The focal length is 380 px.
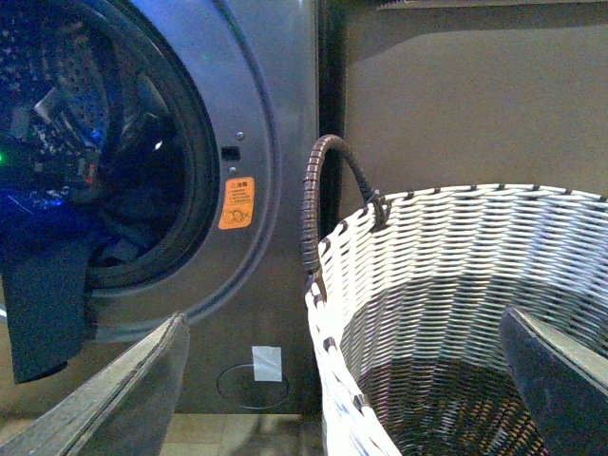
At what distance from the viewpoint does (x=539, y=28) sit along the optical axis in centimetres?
34.1

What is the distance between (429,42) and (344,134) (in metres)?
0.12

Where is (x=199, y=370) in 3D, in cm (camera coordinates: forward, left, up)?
(56.3, 15.6, -20.5)

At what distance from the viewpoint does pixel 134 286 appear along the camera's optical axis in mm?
492

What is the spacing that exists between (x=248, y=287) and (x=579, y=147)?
403mm

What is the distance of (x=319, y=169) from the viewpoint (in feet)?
0.89

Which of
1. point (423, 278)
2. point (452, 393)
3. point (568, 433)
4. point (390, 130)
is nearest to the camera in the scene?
point (568, 433)

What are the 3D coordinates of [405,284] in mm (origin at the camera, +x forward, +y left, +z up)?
(452, -120, -62)

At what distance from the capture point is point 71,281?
48.5 centimetres

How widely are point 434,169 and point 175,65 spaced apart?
28.4 centimetres

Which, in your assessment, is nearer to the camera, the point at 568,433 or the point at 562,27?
the point at 568,433

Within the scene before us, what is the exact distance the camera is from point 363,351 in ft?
1.53

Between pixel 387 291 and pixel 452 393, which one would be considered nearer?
pixel 387 291

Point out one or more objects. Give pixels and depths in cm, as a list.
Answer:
- basket (456,247): 44.3 cm
- washing machine (276,114): 36.4 cm
- hanging clothes (47,304): 47.9 cm

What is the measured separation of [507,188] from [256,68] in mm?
297

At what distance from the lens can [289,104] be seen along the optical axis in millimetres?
358

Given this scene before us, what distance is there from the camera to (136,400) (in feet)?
0.24

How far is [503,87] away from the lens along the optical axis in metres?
0.37
